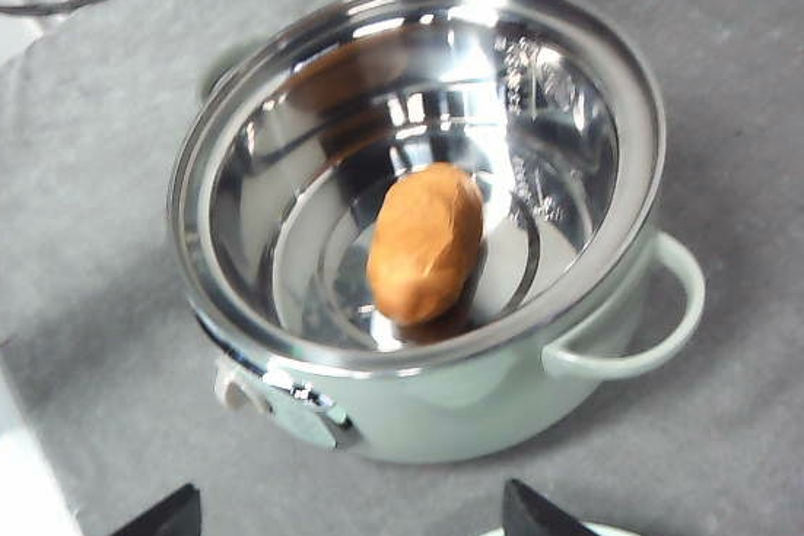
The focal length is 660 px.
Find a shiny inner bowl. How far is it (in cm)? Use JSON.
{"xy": [520, 92], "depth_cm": 36.2}
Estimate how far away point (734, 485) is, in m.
0.341
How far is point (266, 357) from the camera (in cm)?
29.6
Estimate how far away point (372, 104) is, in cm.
40.7
